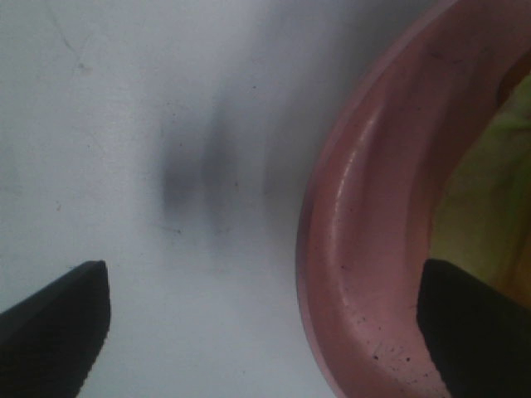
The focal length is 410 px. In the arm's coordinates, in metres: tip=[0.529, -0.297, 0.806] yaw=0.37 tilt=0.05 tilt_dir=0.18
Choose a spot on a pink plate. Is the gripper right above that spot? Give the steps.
Pink plate: pixel (365, 249)
Going straight down, the gripper lands at: (257, 216)
Gap right in the image ~ 0.041 m
Gap up in the image ~ -0.010 m
Image right, in the arm's axes = (cos(yaw), sin(yaw)) = (cos(0.37), sin(0.37)) = (0.932, 0.362)
Image up, in the arm's axes = (-sin(yaw), cos(yaw)) = (-0.362, 0.932)
Move = gap right * image right + gap up * image up = 0.041 * (0.932, 0.362) + (-0.010) * (-0.362, 0.932) = (0.042, 0.006) m
Target = tip + move = (0.529, -0.297) + (0.042, 0.006) = (0.571, -0.291) m
Length of the move = sqrt(0.042**2 + 0.006**2) = 0.042 m
Lined up (within 0.02 m)? 0.042 >= 0.02, so no
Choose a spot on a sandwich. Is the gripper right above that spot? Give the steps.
Sandwich: pixel (485, 191)
Going straight down, the gripper lands at: (257, 216)
Gap right in the image ~ 0.074 m
Gap up in the image ~ 0.021 m
Image right, in the arm's axes = (cos(yaw), sin(yaw)) = (cos(0.37), sin(0.37)) = (0.932, 0.362)
Image up, in the arm's axes = (-sin(yaw), cos(yaw)) = (-0.362, 0.932)
Move = gap right * image right + gap up * image up = 0.074 * (0.932, 0.362) + 0.021 * (-0.362, 0.932) = (0.061, 0.046) m
Target = tip + move = (0.529, -0.297) + (0.061, 0.046) = (0.590, -0.251) m
Length of the move = sqrt(0.061**2 + 0.046**2) = 0.076 m
Lined up (within 0.02 m)? 0.076 >= 0.02, so no
